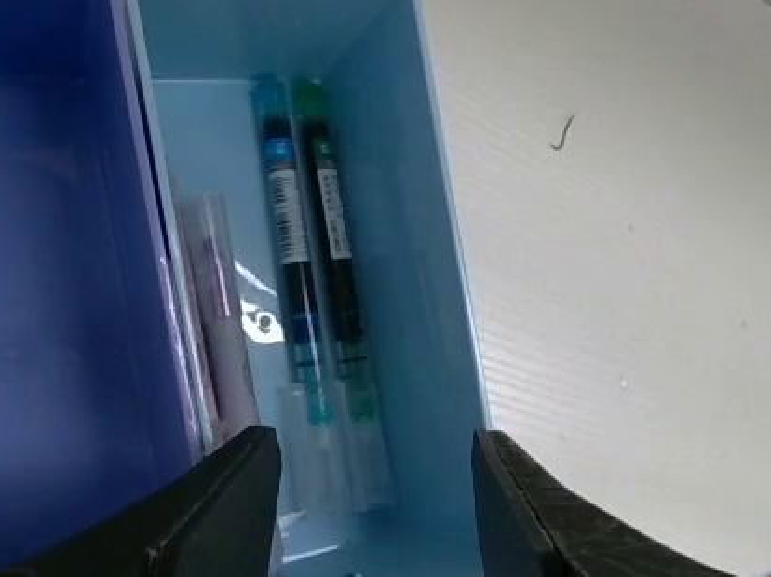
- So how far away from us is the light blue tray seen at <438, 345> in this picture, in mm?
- Its depth is about 204 millimetres.
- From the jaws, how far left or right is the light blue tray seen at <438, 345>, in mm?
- About 16 millimetres to the right, I think.
